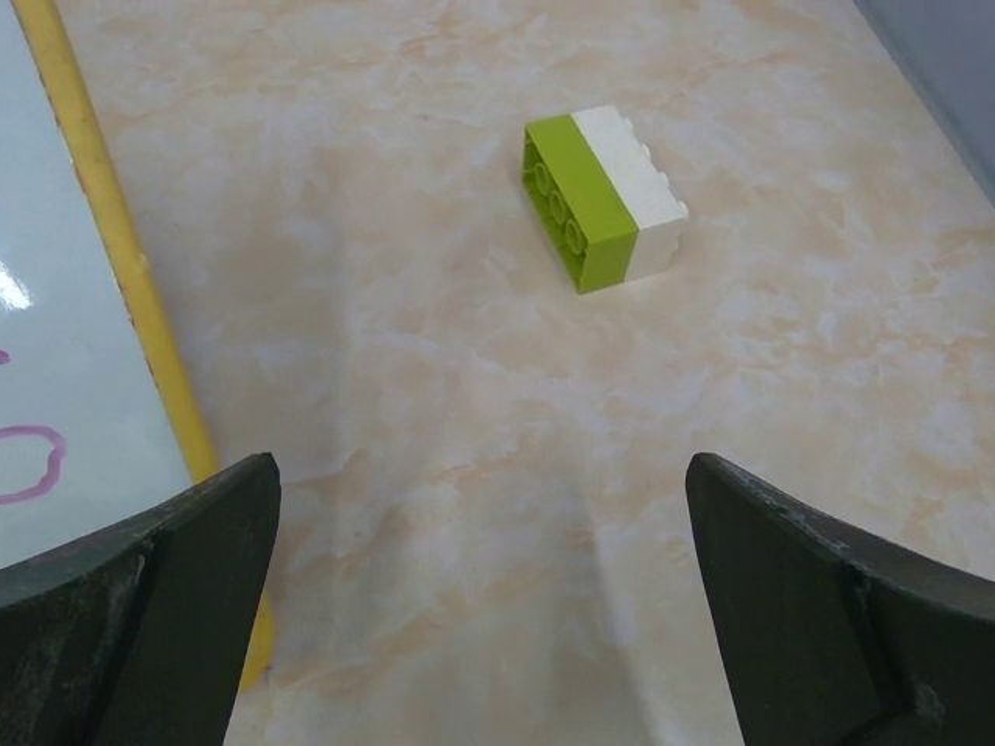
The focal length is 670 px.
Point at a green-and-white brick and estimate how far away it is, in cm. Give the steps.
Location: (611, 210)
Opposite edges: (561, 115), (646, 276)
Apparent size = √((646 - 561)² + (276 - 115)²) = 182 px
Physical size ≈ 7.1 cm
Depth = focal length · physical size / apparent size = 670 · 7.1 / 182 = 26.1 cm
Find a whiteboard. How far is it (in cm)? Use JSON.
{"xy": [11, 446], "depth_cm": 14.0}
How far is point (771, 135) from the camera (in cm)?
30.8
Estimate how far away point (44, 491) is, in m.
0.144
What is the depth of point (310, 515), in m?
0.217
